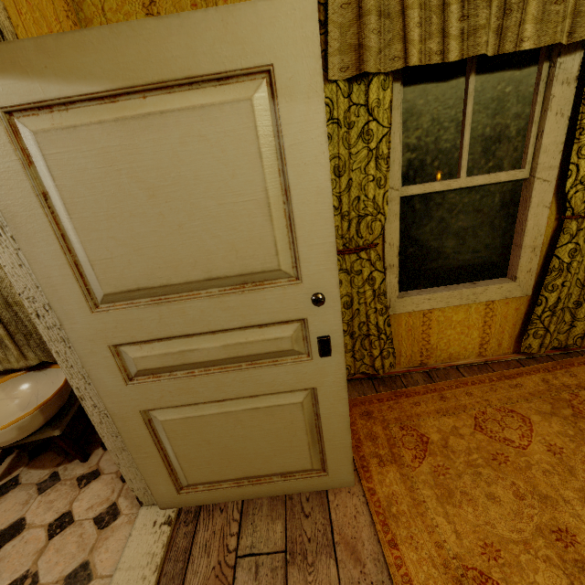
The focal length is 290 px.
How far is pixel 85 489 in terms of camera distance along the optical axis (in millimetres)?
1874

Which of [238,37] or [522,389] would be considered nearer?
[238,37]

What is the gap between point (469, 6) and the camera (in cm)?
134

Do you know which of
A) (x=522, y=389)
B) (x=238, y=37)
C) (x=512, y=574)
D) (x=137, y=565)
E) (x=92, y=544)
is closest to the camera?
(x=238, y=37)

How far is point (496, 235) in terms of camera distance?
2062mm

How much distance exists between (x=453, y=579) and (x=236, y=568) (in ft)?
3.19

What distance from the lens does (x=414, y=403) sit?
211 cm

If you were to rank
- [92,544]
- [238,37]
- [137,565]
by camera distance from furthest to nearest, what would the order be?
1. [92,544]
2. [137,565]
3. [238,37]

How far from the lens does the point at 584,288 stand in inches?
79.7

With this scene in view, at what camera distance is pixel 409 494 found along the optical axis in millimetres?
1572

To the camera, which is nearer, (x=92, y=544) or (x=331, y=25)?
(x=331, y=25)

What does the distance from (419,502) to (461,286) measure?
143 cm

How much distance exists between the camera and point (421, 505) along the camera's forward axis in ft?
4.98

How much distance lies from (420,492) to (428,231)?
1.59 m

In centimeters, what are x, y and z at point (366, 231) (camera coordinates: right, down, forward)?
(45, -37, 179)

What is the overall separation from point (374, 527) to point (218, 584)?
782mm

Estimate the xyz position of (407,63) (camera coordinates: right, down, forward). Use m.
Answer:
(0.55, -1.10, 1.40)

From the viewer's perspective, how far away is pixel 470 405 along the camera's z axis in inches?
80.0

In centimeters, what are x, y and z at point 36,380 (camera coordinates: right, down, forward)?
(-195, 67, 222)

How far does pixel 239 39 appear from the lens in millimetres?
820

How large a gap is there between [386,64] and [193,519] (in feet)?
8.50

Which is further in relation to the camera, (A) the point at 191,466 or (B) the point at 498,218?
(B) the point at 498,218

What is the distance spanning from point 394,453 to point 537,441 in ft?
2.75
